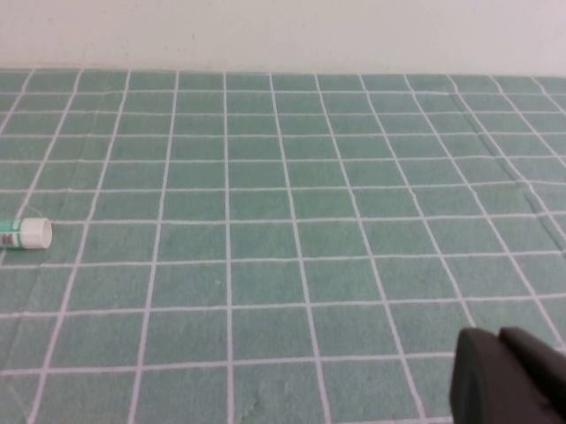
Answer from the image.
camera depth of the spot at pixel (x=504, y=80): 54 centimeters
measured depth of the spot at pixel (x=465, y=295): 32 centimeters
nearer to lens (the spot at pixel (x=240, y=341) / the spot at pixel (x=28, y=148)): The spot at pixel (x=240, y=341)
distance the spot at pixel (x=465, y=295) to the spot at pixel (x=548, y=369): 24 centimeters
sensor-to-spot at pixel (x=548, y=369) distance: 9 centimeters
